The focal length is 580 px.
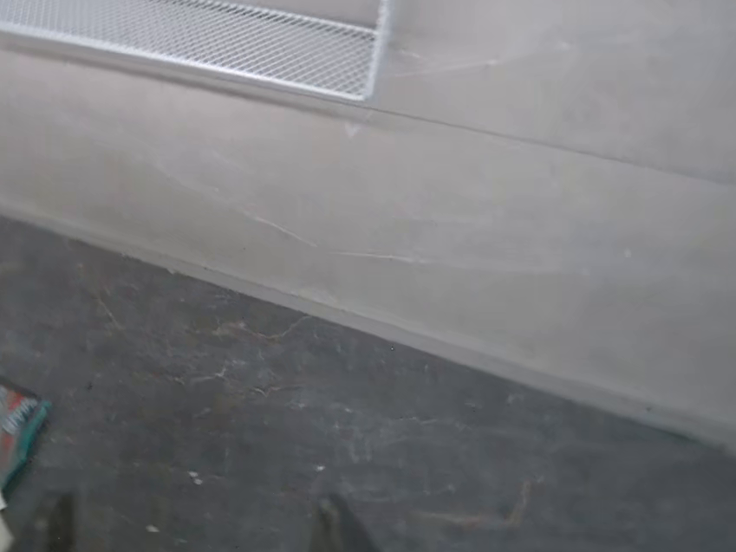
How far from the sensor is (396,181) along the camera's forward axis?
589mm

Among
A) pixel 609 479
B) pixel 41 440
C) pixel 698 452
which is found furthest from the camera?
pixel 698 452

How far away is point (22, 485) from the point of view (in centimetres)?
45.1

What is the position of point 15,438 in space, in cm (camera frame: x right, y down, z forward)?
(-29.7, 13.4, 45.3)

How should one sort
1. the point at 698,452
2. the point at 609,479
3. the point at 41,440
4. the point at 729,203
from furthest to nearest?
the point at 698,452
the point at 609,479
the point at 729,203
the point at 41,440

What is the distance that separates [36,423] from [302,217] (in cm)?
32.3

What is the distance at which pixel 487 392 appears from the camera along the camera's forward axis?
25.35 inches

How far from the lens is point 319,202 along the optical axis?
24.22 inches

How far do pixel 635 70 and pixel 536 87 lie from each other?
0.214 feet

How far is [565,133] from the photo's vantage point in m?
0.541

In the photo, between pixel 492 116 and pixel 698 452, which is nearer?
pixel 492 116

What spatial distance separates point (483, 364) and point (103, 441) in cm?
38.5

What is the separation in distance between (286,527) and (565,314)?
13.13 inches

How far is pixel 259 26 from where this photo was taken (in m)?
0.455

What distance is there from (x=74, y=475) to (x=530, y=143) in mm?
471

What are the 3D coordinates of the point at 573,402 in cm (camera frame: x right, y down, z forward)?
(18.1, 10.8, 66.4)

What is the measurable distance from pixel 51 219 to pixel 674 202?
2.120 ft

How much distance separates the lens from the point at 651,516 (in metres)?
0.599

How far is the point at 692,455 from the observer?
655mm

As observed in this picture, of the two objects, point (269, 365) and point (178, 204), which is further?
point (178, 204)

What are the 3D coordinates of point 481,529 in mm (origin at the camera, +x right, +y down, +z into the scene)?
(78, 186, 546)

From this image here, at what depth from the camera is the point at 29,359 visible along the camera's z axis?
0.529 metres

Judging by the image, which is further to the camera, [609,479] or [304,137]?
[609,479]
